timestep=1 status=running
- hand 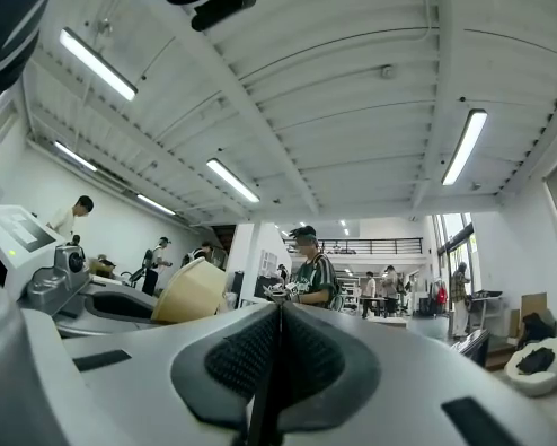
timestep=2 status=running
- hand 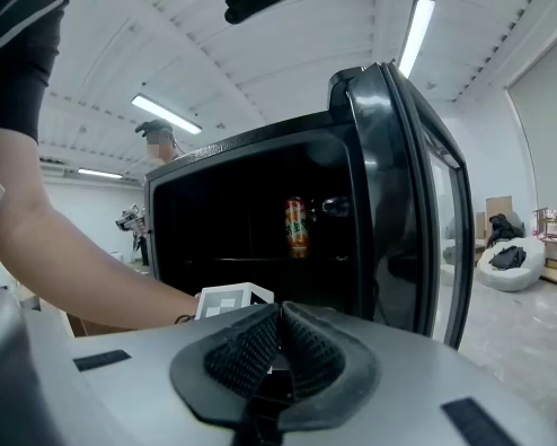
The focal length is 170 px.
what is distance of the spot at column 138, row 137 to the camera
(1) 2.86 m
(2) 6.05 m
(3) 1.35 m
(1)
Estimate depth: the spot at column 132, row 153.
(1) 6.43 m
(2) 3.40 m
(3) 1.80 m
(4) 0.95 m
(2)
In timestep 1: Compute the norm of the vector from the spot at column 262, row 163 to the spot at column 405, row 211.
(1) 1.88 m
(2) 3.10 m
(2)
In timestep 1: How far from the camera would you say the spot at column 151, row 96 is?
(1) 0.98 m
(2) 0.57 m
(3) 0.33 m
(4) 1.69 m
(4)
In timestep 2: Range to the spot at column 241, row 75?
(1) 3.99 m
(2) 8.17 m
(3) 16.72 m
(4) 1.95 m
(4)
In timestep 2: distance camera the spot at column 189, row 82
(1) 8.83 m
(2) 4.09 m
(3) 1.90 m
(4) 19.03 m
(3)
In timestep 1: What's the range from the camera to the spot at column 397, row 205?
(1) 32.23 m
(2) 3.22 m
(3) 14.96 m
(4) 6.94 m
(2)
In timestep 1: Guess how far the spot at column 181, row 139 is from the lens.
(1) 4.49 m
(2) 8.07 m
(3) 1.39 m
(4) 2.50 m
(4)
